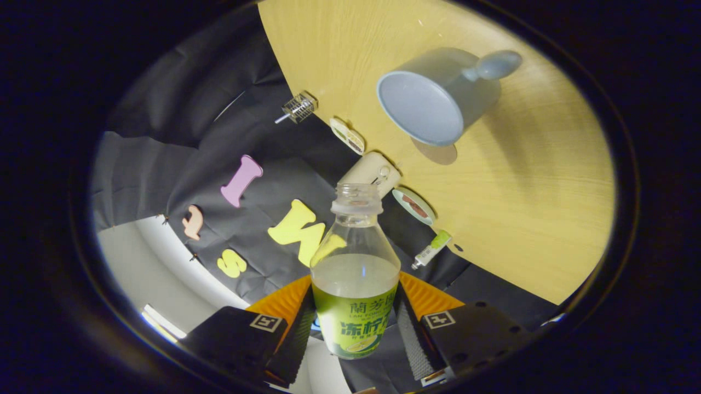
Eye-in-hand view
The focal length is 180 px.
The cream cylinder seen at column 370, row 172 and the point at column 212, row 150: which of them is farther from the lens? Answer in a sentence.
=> The point at column 212, row 150 is more distant.
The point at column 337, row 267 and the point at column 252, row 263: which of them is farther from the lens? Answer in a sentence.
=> The point at column 252, row 263 is more distant.
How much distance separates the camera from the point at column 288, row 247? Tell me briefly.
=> Depth: 79.9cm.
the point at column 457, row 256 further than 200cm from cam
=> No
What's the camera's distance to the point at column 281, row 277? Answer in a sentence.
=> I'd estimate 83.1cm.
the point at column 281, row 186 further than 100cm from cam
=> No
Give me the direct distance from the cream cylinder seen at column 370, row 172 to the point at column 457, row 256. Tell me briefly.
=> Somewhere around 80.6cm.
